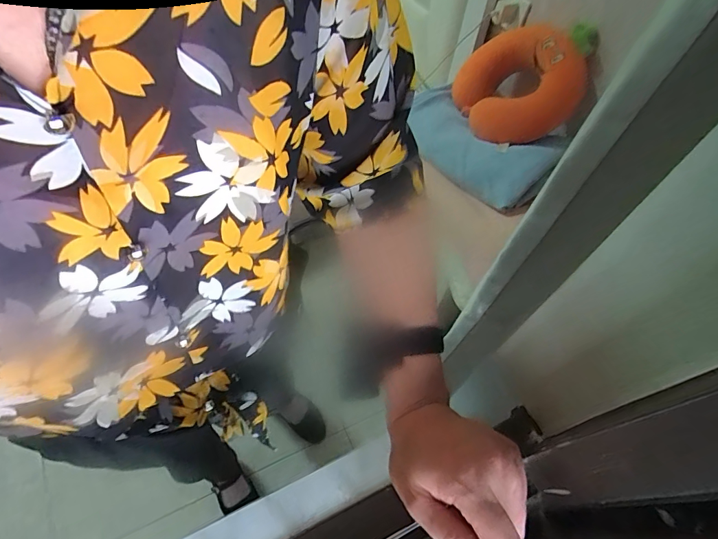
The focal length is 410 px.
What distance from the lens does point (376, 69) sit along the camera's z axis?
0.930 ft

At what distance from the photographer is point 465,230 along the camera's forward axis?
3.540 feet

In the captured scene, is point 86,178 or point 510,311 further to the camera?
point 510,311

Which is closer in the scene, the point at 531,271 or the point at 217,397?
the point at 217,397

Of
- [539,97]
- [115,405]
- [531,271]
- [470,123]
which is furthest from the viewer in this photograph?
[470,123]

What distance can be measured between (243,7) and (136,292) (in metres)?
0.17

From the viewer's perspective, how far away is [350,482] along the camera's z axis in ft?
2.40

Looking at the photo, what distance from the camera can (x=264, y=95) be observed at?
0.726 ft

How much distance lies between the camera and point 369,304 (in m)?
1.27

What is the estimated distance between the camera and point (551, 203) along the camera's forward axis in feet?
1.69

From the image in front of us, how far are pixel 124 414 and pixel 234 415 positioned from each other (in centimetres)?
11.1

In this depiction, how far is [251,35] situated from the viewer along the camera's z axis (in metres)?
0.20

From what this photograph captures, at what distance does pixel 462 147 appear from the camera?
1116mm

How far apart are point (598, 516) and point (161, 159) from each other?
13.63 inches

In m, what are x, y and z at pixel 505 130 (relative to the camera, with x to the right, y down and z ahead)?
(0.370, -0.350, 1.041)

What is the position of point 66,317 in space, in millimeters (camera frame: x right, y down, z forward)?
(-164, 27, 232)

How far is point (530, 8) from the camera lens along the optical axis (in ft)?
3.53

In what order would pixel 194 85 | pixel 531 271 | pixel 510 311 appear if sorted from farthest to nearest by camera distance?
1. pixel 510 311
2. pixel 531 271
3. pixel 194 85

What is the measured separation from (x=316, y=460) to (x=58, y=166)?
119.8cm

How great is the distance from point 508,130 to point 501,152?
0.06m

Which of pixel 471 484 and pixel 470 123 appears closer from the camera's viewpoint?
pixel 471 484

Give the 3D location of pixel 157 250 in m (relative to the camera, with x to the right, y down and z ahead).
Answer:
(-0.121, -0.011, 0.248)

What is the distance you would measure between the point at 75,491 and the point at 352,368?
2.719 ft
